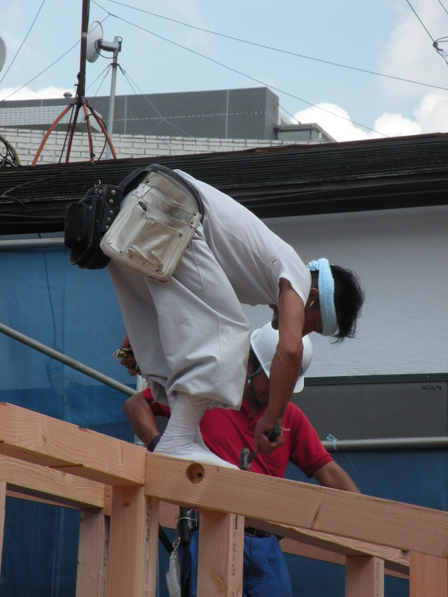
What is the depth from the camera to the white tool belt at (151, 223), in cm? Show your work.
Edges: (180, 175), (130, 268)
Real size parallel to the image plane ≈ 29.6 cm
Size in pixels = √((180 - 130)² + (268 - 175)²) = 106 px
Focal length ≈ 2670 px
Distance from the camera = focal length · real size / size in pixels = 2670 · 29.6 / 106 = 745.6 cm
